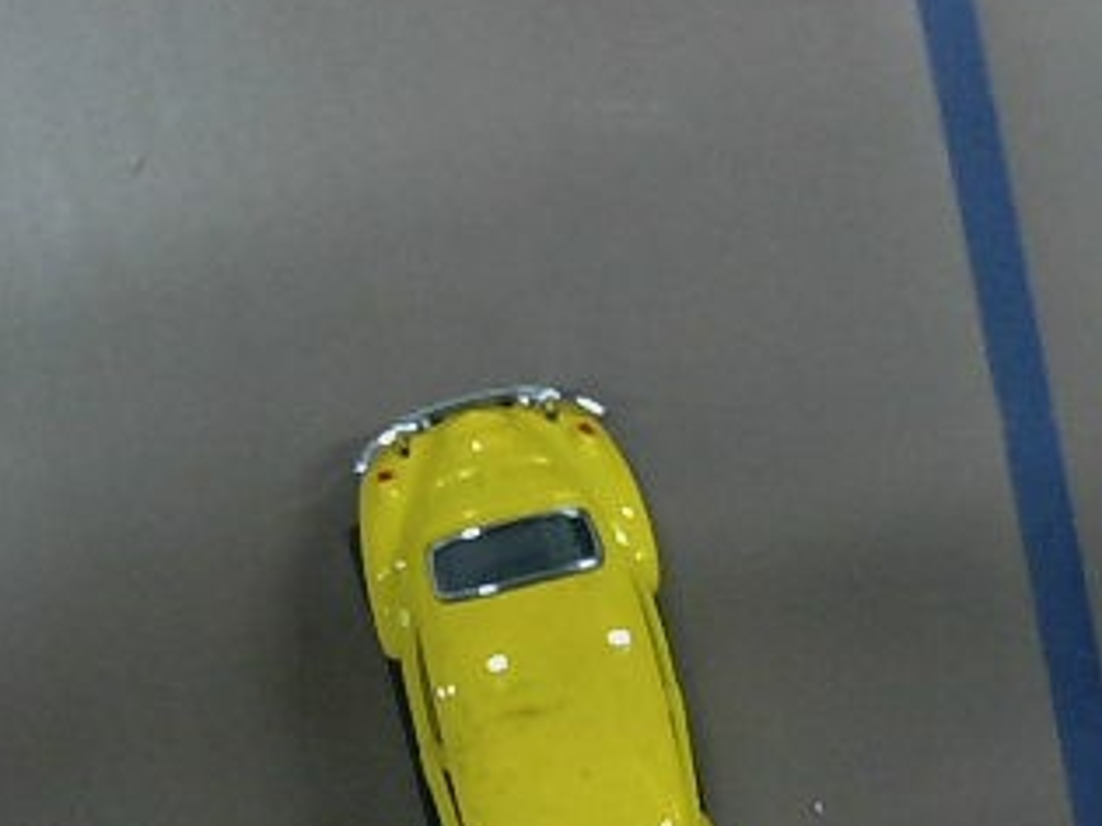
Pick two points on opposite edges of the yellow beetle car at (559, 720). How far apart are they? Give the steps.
Physical size: about 4.0 cm
Opposite edges: (414, 754), (677, 693)
Apparent size = sqrt((677 - 414)^2 + (754 - 693)^2) = 270 px
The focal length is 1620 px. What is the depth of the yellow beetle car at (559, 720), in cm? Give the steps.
Distance = focal length * physical size / apparent size = 1620 * 4.0 / 270 = 24.0 cm
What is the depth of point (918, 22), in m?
0.25
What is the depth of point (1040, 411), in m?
0.26
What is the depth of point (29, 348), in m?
0.25
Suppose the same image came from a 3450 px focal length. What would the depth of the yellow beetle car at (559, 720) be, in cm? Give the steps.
Distance = focal length * physical size / apparent size = 3450 * 4.0 / 270 = 51.1 cm
